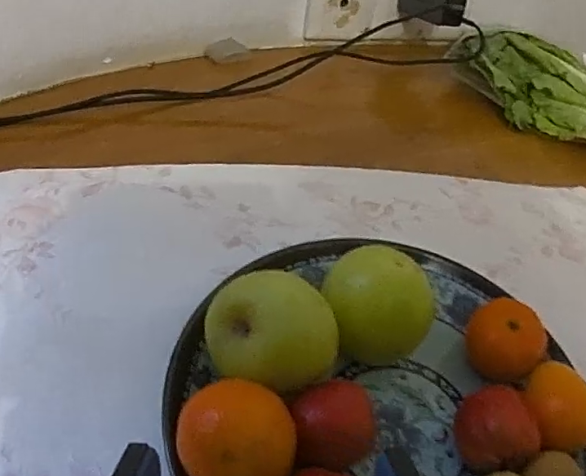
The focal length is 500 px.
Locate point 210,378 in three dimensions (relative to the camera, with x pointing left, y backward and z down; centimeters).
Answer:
(3.0, -17.1, 5.0)

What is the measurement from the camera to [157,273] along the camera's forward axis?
22.2 cm

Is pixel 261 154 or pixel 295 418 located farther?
pixel 261 154

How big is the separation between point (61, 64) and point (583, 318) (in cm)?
41.7

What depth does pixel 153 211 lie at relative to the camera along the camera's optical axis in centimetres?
25.8

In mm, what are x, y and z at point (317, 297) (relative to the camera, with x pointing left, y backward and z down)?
(-8, -165, 20)

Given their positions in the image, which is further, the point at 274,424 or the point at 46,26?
the point at 46,26

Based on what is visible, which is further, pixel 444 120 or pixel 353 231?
pixel 444 120

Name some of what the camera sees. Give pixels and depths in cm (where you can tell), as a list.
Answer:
- wall socket (341, 2): 48.5 cm
- black cable (16, 120)

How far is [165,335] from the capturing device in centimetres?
19.5

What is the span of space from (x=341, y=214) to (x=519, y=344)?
0.129m

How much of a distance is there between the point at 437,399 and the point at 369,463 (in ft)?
0.143

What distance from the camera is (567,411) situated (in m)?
0.160

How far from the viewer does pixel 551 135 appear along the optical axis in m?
0.461

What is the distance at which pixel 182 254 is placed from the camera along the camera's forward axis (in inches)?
9.27

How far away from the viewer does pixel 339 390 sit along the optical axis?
0.491 feet

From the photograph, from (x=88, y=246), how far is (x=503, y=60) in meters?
0.437

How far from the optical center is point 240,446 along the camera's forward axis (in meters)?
0.125
